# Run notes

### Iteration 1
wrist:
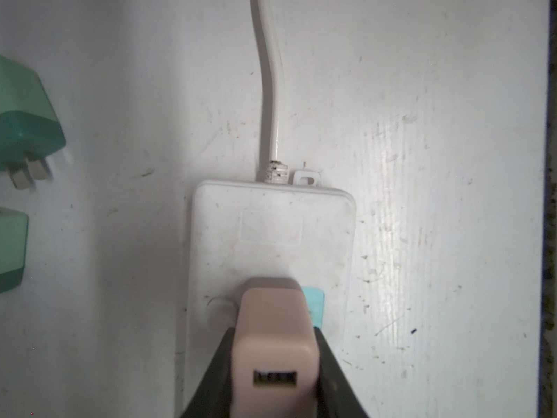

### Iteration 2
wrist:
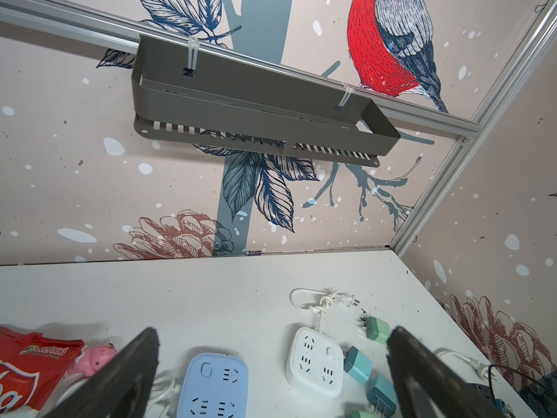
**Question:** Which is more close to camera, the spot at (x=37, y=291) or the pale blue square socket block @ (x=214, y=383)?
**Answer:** the pale blue square socket block @ (x=214, y=383)

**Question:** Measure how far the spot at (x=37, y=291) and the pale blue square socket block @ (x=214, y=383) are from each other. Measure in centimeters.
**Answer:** approximately 36.0 cm

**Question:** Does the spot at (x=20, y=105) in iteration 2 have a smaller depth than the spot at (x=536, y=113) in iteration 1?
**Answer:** nope

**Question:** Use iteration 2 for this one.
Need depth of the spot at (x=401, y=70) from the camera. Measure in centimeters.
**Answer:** approximately 51.5 cm

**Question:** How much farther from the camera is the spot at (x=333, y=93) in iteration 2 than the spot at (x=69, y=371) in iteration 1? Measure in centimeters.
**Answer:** 27.9 cm

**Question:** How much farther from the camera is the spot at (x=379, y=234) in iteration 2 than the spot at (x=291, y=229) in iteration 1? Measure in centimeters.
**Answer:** 71.9 cm

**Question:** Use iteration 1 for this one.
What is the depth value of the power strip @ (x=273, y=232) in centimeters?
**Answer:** approximately 10.9 cm

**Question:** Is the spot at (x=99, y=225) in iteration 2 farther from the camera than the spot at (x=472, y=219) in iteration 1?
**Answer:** yep

